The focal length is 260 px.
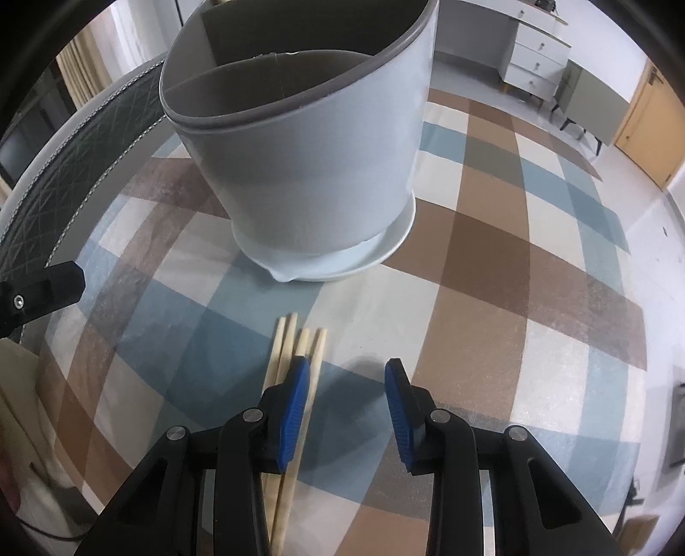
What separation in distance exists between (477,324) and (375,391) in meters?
0.068

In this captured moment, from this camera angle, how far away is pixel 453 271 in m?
0.150

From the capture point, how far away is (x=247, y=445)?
0.063 metres

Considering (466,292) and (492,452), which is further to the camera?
(466,292)

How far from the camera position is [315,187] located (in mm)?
82

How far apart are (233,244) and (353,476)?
15.5 centimetres

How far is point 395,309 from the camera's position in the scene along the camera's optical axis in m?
0.141

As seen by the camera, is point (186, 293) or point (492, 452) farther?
point (186, 293)

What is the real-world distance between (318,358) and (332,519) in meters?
0.086

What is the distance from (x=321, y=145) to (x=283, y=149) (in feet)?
0.036

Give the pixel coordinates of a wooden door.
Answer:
[651, 124]

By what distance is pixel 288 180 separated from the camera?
3.04 inches

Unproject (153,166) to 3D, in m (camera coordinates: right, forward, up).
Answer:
(-0.227, 0.216, 0.152)

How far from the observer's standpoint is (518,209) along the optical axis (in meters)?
0.172

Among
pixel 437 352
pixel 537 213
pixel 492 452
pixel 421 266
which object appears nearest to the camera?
pixel 492 452

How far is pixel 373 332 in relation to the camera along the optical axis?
136 mm

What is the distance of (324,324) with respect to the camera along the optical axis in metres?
0.138

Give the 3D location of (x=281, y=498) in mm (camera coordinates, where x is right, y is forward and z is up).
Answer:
(-33, 100, -100)
